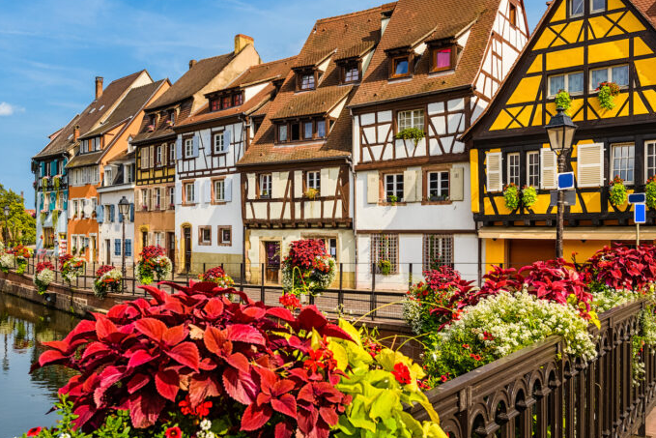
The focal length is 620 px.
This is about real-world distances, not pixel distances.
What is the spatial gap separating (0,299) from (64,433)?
38710 mm

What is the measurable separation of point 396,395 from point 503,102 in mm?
21680

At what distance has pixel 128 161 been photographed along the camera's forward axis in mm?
39534

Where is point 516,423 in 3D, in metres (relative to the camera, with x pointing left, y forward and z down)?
(-1.04, 3.47, 1.13)

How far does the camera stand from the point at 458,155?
919 inches

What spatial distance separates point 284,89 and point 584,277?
82.2 ft

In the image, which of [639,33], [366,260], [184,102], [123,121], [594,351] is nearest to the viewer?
[594,351]

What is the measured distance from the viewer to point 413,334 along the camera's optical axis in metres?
11.8

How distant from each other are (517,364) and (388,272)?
2161 centimetres

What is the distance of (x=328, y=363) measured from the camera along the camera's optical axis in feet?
6.86

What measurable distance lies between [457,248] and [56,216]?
3628 cm

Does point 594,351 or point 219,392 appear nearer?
point 219,392

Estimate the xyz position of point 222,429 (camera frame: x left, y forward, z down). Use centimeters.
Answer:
(33, 190, 65)

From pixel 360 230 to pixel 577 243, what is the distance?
27.1 feet

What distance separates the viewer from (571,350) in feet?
12.8

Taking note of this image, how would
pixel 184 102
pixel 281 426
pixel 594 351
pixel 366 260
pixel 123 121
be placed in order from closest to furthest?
pixel 281 426 < pixel 594 351 < pixel 366 260 < pixel 184 102 < pixel 123 121

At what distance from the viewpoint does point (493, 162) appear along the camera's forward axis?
22264 mm

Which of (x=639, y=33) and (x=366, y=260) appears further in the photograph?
(x=366, y=260)

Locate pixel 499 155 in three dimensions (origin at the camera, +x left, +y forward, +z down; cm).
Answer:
(-606, 2212, -226)

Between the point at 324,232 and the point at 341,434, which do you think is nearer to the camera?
the point at 341,434

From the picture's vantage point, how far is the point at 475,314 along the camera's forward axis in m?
4.48

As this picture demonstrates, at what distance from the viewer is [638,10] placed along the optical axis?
19842 millimetres

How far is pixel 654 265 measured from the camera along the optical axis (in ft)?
23.7
